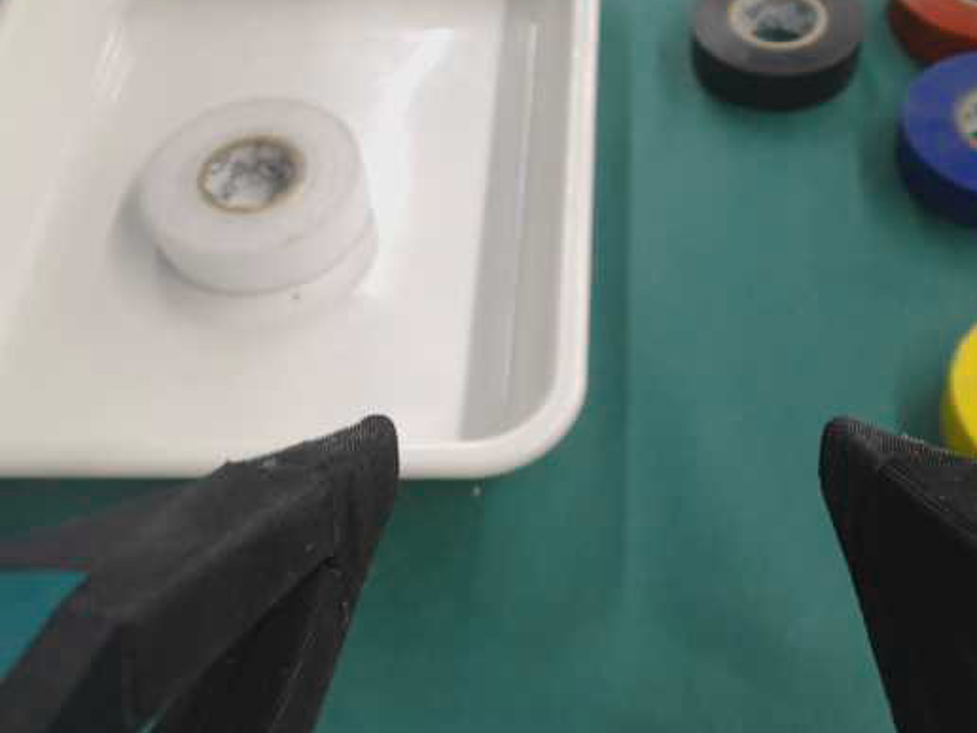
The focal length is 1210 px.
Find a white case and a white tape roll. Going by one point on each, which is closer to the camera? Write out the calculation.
White case: at (551, 235), depth ~ 38.8 cm
White tape roll: at (256, 196), depth ~ 43.2 cm
Comparison: 38.8 < 43.2
Answer: white case
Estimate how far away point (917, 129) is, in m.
0.427
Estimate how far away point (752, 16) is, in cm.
47.3
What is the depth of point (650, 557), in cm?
35.5
